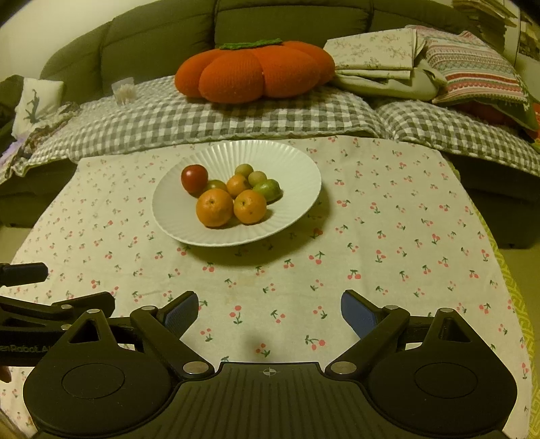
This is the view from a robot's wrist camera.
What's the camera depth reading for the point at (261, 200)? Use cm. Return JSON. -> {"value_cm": 26.5}
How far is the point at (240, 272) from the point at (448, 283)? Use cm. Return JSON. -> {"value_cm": 22.9}
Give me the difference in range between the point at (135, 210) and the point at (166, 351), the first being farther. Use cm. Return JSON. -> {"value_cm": 28.0}
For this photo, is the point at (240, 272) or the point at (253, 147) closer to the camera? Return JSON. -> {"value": "point at (240, 272)"}
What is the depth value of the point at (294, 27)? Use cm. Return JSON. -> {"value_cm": 67.4}
